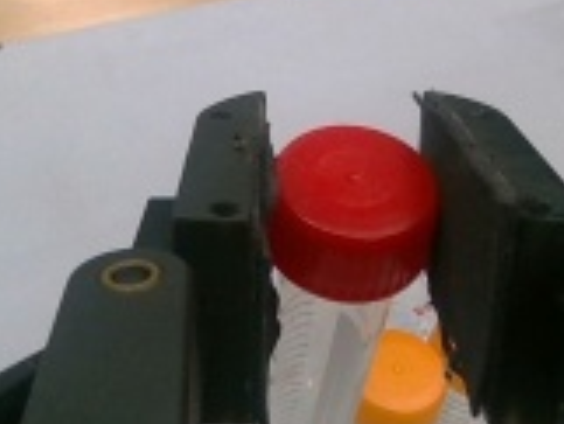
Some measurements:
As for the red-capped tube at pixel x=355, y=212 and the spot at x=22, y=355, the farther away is the spot at x=22, y=355.
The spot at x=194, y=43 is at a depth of 444 millimeters.
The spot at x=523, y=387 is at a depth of 86 millimeters.
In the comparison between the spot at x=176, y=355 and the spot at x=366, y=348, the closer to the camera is the spot at x=176, y=355.
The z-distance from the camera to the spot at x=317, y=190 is 98 millimeters.
